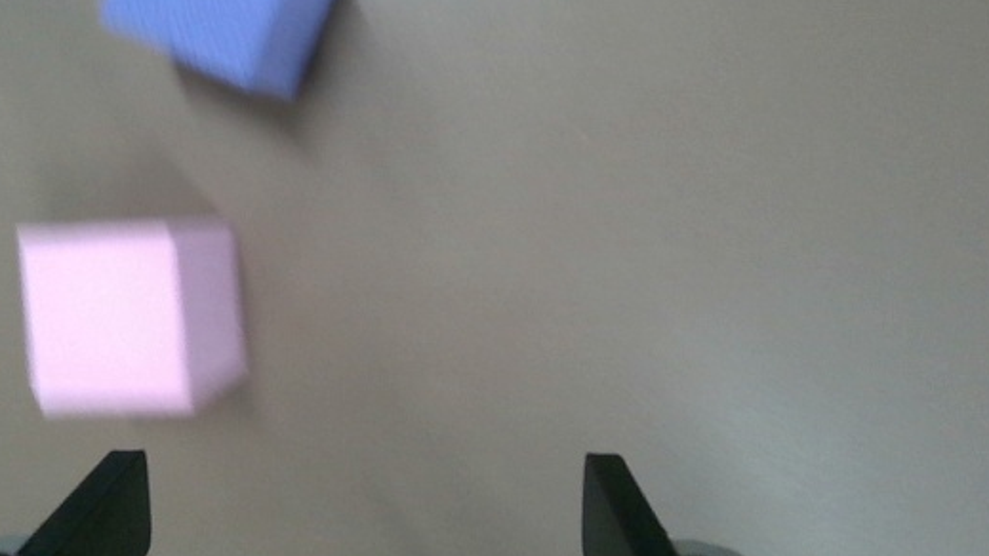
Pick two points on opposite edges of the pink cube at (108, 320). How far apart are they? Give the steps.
True size ≈ 8.3 cm
Endpoints: (23, 325), (242, 313)
Size in the image = √((242 − 23)² + (325 − 313)²) = 219 px
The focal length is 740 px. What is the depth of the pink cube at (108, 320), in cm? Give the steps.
Depth = focal length × true size ÷ size in the image = 740 × 8.3 ÷ 219 = 28.0 cm
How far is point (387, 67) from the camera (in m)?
0.31
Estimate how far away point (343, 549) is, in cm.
32.6
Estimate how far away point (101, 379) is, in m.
0.27
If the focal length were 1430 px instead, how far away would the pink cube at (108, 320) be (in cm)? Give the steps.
Depth = focal length × true size ÷ size in the image = 1430 × 8.3 ÷ 219 = 54.2 cm
